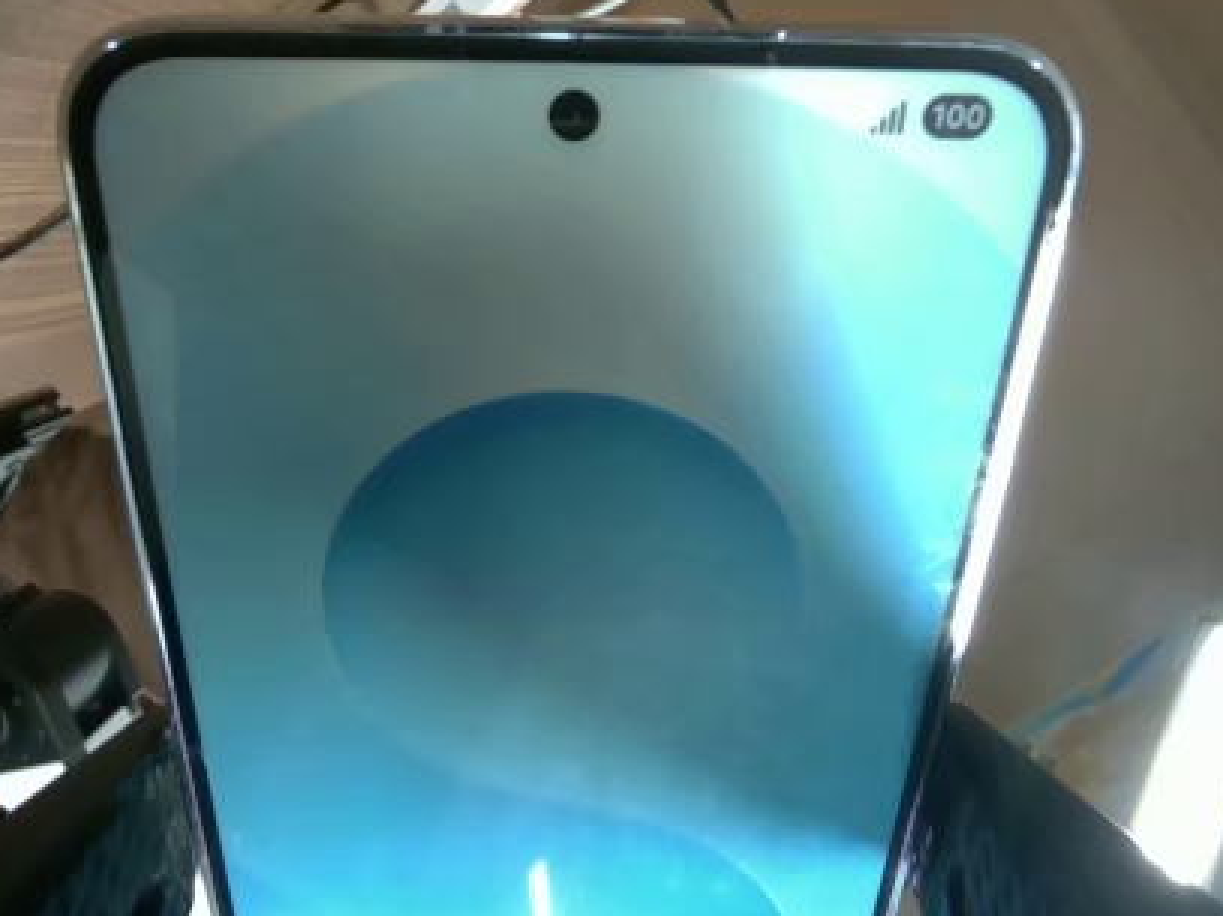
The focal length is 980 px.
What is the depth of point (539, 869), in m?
0.093
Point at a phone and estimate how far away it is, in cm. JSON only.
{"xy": [569, 295], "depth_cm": 7.1}
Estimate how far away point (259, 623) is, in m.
0.084
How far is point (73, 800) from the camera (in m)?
0.072
